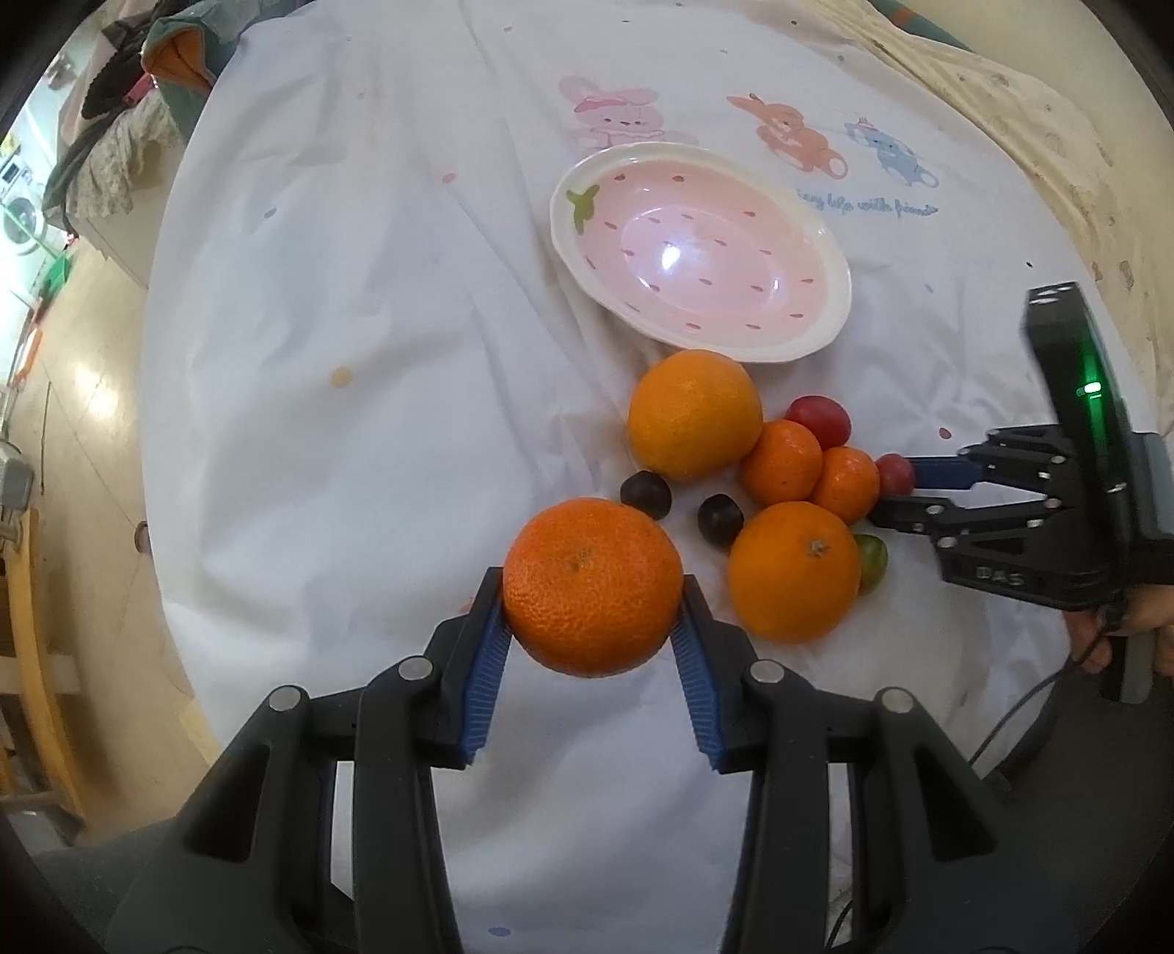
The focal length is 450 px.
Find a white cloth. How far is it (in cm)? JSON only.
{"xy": [376, 157], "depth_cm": 24.7}
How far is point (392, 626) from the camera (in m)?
0.158
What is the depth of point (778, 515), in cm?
18.1
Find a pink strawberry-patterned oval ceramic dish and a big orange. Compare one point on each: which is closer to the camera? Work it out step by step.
Pink strawberry-patterned oval ceramic dish: at (679, 240), depth ≈ 27.1 cm
Big orange: at (593, 581), depth ≈ 9.6 cm
Comparison: 9.6 < 27.1
Closer to the camera: big orange
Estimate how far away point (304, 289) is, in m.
0.201
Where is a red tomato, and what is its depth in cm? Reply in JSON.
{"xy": [817, 412], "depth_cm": 21.5}
